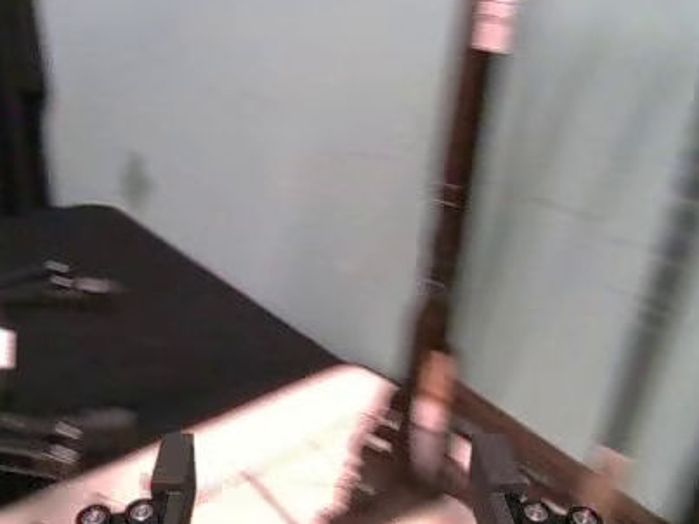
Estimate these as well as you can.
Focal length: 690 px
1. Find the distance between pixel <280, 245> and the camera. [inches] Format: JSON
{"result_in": 26}
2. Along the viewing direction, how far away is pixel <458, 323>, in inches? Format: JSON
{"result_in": 20}
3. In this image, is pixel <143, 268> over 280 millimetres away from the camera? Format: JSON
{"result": true}
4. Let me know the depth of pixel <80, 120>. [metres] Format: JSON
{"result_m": 1.04}
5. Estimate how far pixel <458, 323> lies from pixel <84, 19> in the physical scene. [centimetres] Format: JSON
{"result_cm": 75}
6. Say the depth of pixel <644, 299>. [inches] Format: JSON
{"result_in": 15}
